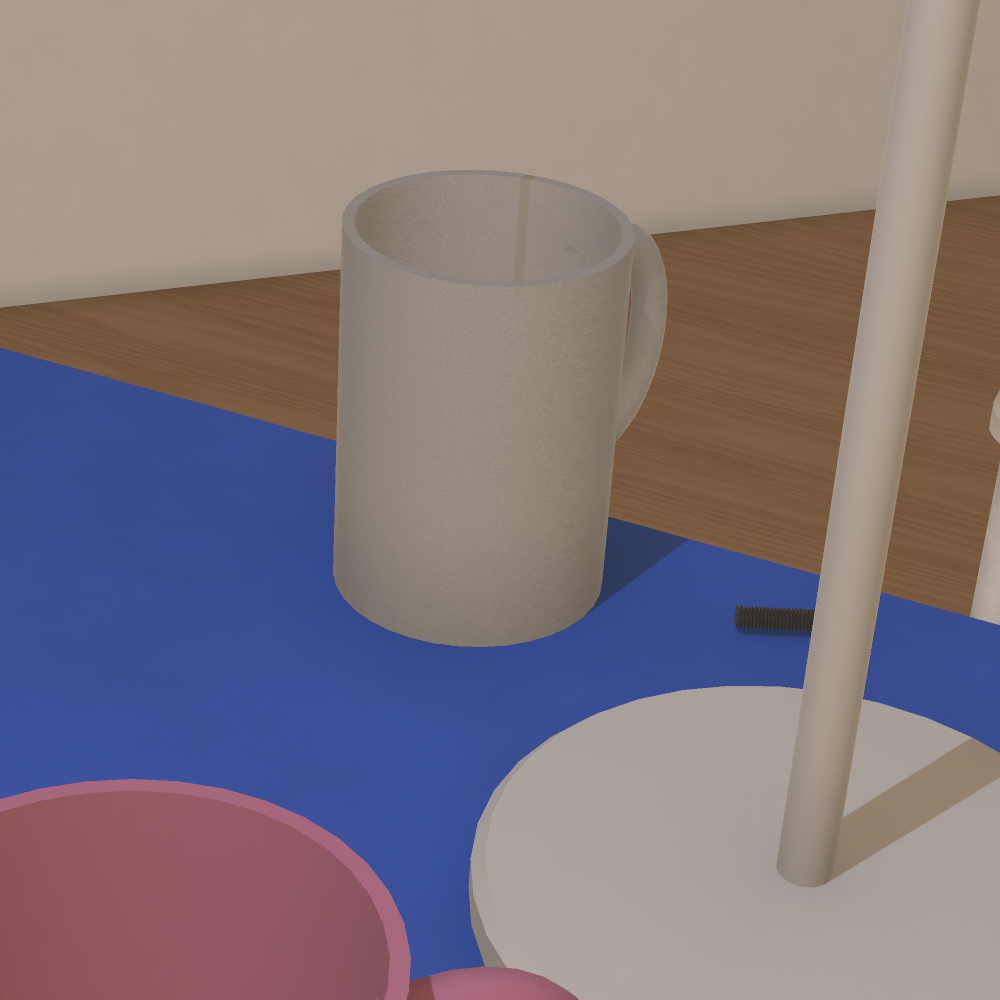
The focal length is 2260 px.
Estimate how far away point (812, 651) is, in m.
0.453
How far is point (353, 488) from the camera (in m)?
0.571
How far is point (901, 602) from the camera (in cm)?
60.5
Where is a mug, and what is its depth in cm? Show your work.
Position in the image: (485, 399)
Endpoints: (494, 645), (506, 172)
Size in pixels = sqrt((506 - 494)^2 + (645 - 172)^2) = 473 px
Actual size: about 12.2 cm
Depth = focal length * actual size / size in pixels = 2260 * 12.2 / 473 = 58.3 cm
